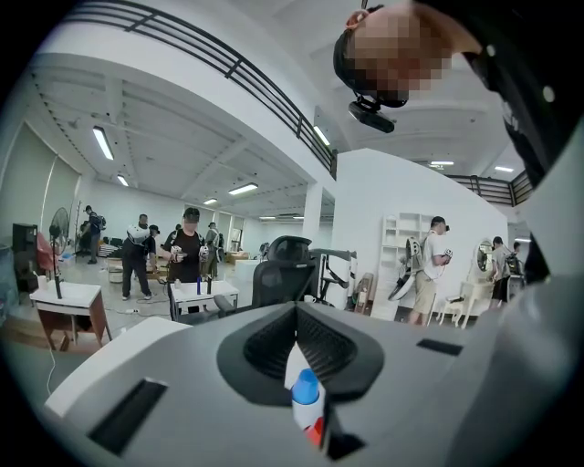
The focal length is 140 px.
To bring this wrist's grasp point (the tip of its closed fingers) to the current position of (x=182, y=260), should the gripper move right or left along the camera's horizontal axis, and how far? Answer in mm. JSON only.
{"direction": "left", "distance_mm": 1151}

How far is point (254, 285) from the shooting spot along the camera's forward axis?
26.79 inches

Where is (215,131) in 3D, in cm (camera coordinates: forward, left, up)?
(161.8, 111.8, 152.9)

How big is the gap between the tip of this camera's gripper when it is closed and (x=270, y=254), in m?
0.66

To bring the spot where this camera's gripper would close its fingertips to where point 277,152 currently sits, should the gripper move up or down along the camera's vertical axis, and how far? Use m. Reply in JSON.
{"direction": "up", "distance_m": 1.189}

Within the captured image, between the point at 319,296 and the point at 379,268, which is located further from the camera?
the point at 379,268

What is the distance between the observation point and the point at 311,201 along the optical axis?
2.59 meters

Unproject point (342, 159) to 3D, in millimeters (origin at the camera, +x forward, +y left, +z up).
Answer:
(3174, -1338, 1943)

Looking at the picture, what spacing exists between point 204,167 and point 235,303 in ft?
9.95

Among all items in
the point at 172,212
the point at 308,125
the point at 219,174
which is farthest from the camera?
the point at 172,212

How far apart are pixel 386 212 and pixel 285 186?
251.0cm

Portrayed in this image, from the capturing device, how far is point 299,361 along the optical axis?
13.57 inches

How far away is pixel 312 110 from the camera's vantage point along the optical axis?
2.79 meters

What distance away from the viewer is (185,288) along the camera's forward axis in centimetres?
120.2

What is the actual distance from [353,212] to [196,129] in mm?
3262

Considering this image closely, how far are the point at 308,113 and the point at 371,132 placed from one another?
3245 mm

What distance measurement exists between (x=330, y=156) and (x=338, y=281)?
3263 millimetres

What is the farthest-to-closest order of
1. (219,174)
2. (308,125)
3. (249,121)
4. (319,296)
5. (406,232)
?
(219,174)
(308,125)
(406,232)
(319,296)
(249,121)

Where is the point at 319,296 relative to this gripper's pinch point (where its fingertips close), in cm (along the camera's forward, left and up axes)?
(158.7, -37.3, -77.7)

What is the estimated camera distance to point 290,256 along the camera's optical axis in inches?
31.06

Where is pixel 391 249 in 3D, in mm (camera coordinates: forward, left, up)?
(2184, -1831, -283)

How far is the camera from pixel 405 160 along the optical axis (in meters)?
2.20

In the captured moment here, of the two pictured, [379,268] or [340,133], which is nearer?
[379,268]

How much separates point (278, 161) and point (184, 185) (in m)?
3.47

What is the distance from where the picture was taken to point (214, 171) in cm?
261.5

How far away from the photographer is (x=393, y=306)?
1.78 m
